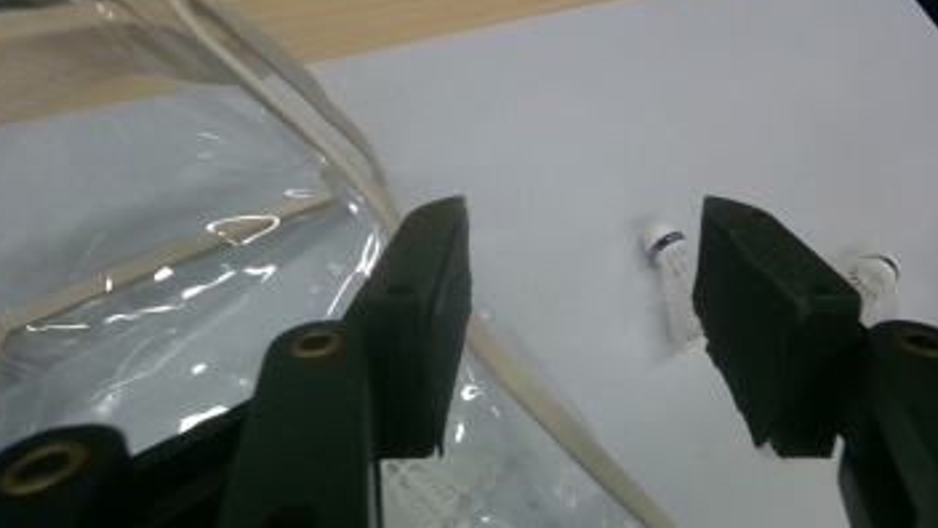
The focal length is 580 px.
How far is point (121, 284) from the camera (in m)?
0.30
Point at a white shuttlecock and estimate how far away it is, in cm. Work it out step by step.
Pixel: (662, 241)
Edge pixels: (658, 222), (698, 346)
Span in the image = sqrt((698 - 658)^2 + (346 - 222)^2) = 130 px
True span: about 8.4 cm
Distance = focal length * true span / span in the image = 580 * 8.4 / 130 = 37.5 cm
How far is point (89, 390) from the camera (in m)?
0.28
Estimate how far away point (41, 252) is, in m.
0.29
